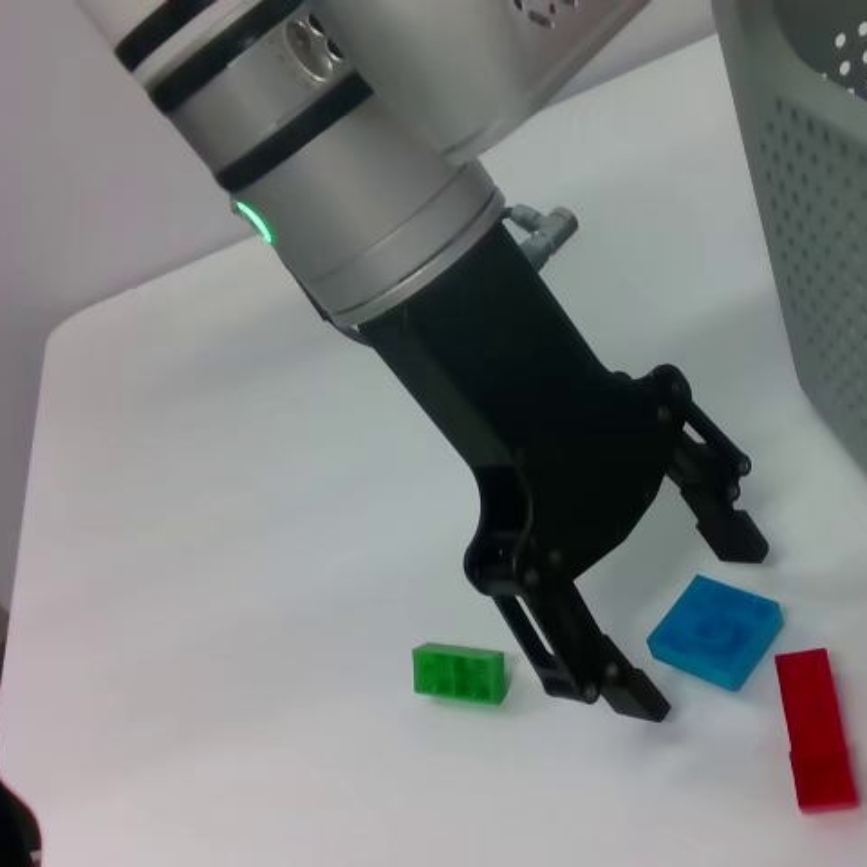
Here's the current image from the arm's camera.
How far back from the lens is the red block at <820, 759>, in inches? 12
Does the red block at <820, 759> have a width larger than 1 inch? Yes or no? no
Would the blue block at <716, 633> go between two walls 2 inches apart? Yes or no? yes
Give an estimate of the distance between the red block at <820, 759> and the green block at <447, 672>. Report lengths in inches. 5
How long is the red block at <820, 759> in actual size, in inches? 2
